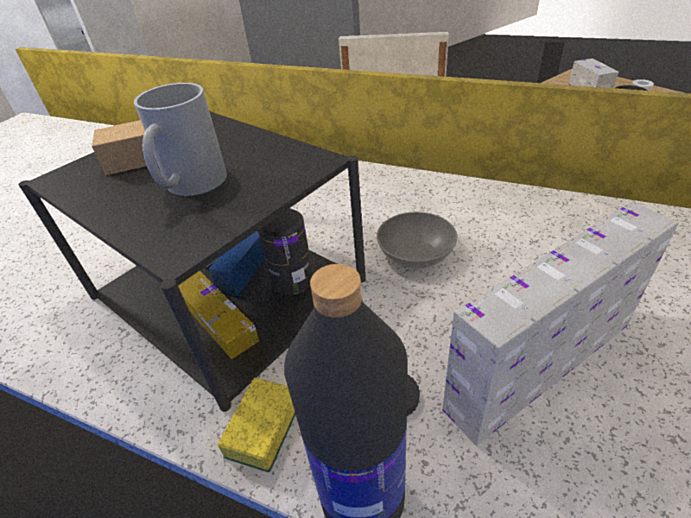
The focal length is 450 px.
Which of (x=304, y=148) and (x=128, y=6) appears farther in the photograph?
(x=128, y=6)

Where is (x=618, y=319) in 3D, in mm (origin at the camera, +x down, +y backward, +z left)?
(76, -565, -339)

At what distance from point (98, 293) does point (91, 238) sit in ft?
0.60

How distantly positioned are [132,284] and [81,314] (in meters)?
0.09

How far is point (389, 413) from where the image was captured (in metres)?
0.31

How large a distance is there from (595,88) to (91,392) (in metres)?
0.94

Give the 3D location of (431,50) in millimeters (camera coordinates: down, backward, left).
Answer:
(-805, -1753, -332)

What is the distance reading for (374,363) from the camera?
288mm

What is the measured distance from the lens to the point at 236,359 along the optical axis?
60.9 cm

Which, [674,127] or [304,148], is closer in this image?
[304,148]

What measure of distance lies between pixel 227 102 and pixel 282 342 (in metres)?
0.76

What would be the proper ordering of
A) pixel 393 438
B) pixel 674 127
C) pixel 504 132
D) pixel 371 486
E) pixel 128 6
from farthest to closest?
pixel 128 6 > pixel 504 132 > pixel 674 127 > pixel 371 486 > pixel 393 438

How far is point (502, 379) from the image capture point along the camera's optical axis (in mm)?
436

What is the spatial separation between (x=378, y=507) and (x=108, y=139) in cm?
52.6

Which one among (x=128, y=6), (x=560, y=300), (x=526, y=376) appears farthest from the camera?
(x=128, y=6)

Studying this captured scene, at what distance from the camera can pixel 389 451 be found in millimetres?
343

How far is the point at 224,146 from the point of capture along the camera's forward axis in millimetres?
632

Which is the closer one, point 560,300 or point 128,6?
point 560,300

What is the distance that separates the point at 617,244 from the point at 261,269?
0.50 metres

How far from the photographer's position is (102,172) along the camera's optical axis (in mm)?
602

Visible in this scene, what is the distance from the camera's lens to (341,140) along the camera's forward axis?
3.562ft

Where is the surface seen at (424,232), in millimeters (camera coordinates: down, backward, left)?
(-45, -774, -135)

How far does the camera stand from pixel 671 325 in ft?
1.99
